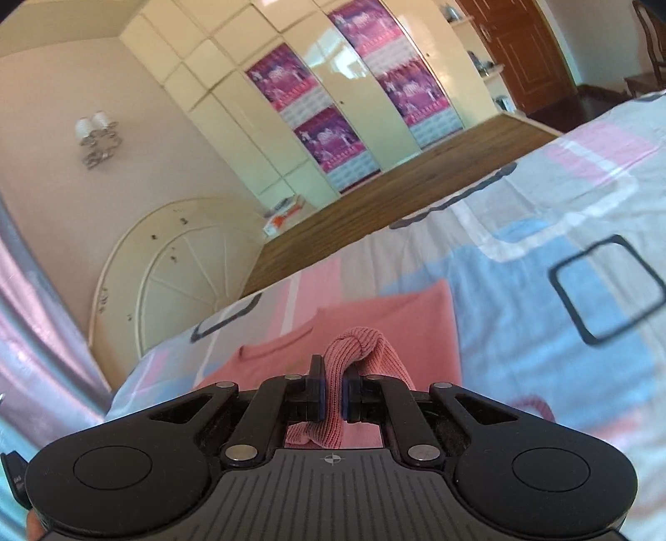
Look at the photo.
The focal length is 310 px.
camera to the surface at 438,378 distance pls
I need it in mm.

264 mm.

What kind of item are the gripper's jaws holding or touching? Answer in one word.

Clothing

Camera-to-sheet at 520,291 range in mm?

277 mm.

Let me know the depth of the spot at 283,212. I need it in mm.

2310 mm.

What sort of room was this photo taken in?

It was taken in a bedroom.

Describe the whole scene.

A black gripper is over a bed with a pale patterned cover, and a piece of pink ribbed fabric is bunched up between its jaws. Behind the bed are a cream rounded headboard, a wall light, shiny curtains and glossy cream panels with pink and purple pictures. A brown wooden door is at the top right, and the whole view is tilted.

